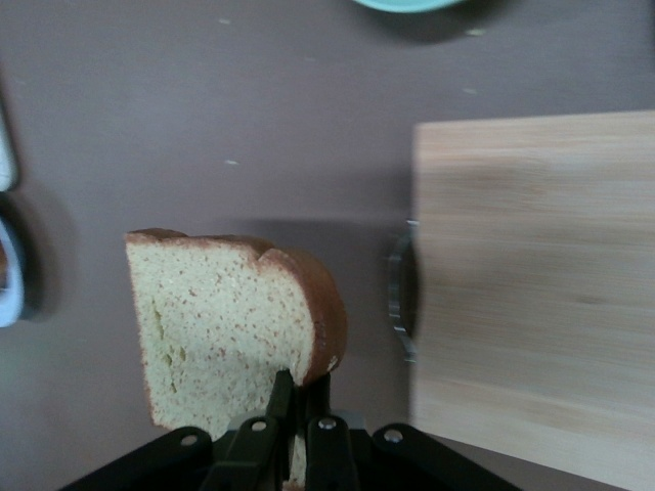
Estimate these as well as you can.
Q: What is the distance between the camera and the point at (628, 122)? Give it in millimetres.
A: Approx. 209 millimetres.
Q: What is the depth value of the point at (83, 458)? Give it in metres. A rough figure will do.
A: Approx. 0.63 metres.
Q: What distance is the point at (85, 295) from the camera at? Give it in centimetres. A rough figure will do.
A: Approx. 50 centimetres.
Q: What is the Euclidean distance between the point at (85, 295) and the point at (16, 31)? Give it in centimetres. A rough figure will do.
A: Approx. 30 centimetres.
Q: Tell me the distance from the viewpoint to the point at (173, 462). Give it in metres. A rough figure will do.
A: Approx. 0.10 metres.
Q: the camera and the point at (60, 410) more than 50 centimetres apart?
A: Yes.
